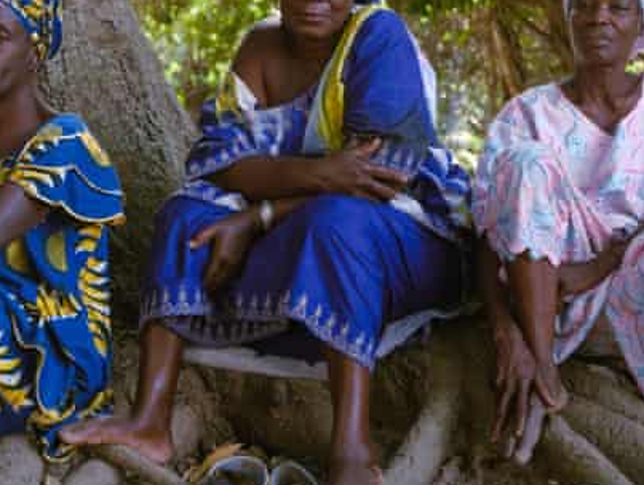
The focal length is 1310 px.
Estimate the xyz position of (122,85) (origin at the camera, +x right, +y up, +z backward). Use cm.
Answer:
(-63, 50, -411)

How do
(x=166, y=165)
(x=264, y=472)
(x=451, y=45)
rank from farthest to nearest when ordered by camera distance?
(x=451, y=45) → (x=166, y=165) → (x=264, y=472)

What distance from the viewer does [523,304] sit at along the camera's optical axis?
11.1ft

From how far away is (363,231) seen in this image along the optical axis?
3380mm

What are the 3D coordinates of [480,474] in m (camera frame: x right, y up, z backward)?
(0.43, -0.63, -3.60)

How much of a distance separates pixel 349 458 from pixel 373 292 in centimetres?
42

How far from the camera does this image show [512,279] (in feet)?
11.2

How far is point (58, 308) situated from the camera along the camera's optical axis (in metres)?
3.48

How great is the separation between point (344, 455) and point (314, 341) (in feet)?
1.35

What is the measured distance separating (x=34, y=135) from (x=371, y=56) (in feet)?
3.11

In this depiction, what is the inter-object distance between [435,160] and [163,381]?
97 cm

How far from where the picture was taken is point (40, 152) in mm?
3382

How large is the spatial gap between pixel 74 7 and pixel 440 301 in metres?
1.50

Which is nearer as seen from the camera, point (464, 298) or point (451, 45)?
point (464, 298)

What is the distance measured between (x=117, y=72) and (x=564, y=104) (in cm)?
140

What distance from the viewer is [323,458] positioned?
3672mm

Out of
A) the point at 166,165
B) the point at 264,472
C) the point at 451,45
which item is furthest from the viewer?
the point at 451,45

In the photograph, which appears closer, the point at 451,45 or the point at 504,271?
the point at 504,271

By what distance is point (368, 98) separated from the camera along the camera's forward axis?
140 inches

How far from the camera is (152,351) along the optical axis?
11.8 ft

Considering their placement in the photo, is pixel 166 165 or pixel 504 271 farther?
pixel 166 165

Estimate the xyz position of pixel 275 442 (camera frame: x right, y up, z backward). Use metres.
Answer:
(-0.13, -0.57, -3.79)

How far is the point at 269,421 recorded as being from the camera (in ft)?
12.4
